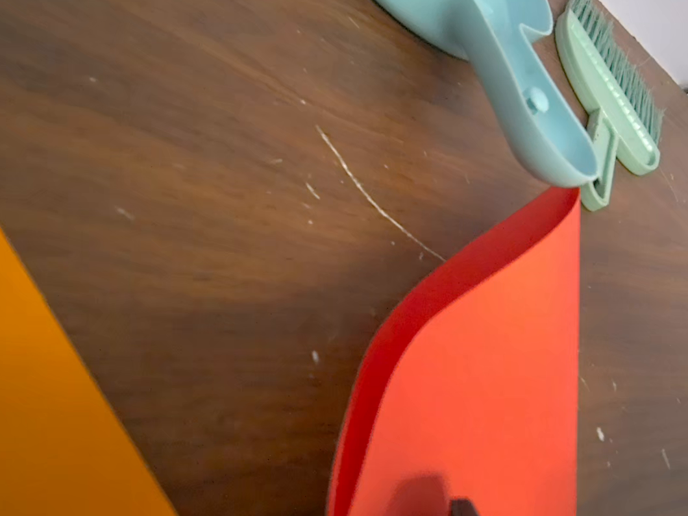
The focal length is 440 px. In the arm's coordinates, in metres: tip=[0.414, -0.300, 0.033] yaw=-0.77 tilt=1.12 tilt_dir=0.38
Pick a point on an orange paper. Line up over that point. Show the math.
Orange paper: at (424, 454)
Going straight down, the gripper lands at: (402, 507)
Offset right in the picture ≈ -0.003 m
Offset up in the picture ≈ 0.009 m
Picture right, in the arm's axes = (cos(yaw), sin(yaw)) = (cos(-0.77), sin(-0.77)) = (0.718, -0.696)
Picture up, in the arm's axes = (-sin(yaw), cos(yaw)) = (0.696, 0.718)
Move = offset right * picture right + offset up * picture up = -0.003 * (0.718, -0.696) + 0.009 * (0.696, 0.718) = (0.004, 0.009) m
Target = tip + move = (0.414, -0.300) + (0.004, 0.009) = (0.418, -0.291) m
Distance to move = sqrt(0.004^2 + 0.009^2) = 0.010 m
Lined up to begin with (within 0.02 m)? 0.010 < 0.02, so yes
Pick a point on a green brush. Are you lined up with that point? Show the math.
Green brush: at (610, 88)
Going straight down, the gripper lands at: (402, 507)
Offset right in the picture ≈ 0.172 m
Offset up in the picture ≈ 0.234 m
Picture right, in the arm's axes = (cos(yaw), sin(yaw)) = (cos(-0.77), sin(-0.77)) = (0.718, -0.696)
Picture up, in the arm's axes = (-sin(yaw), cos(yaw)) = (0.696, 0.718)
Move = offset right * picture right + offset up * picture up = 0.172 * (0.718, -0.696) + 0.234 * (0.696, 0.718) = (0.286, 0.048) m
Target = tip + move = (0.414, -0.300) + (0.286, 0.048) = (0.700, -0.252) m
Distance to move = sqrt(0.286^2 + 0.048^2) = 0.290 m
Lined up (within 0.02 m)? 0.290 >= 0.02, so no
